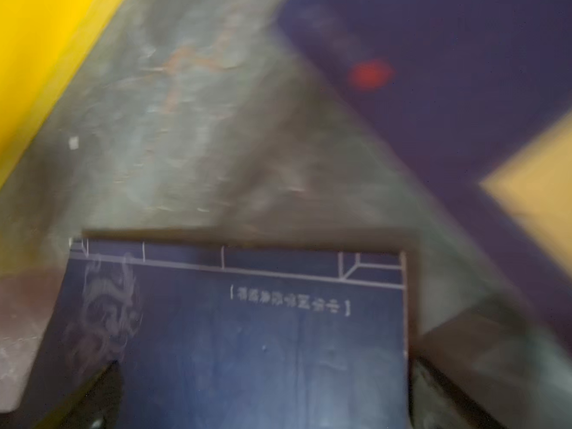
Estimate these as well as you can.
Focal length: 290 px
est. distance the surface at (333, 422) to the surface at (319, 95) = 104mm
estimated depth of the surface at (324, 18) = 100mm
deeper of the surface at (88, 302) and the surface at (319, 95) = the surface at (88, 302)
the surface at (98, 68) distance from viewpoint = 154mm
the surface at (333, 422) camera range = 98mm
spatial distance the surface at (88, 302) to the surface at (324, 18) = 174mm
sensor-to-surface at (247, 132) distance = 118mm
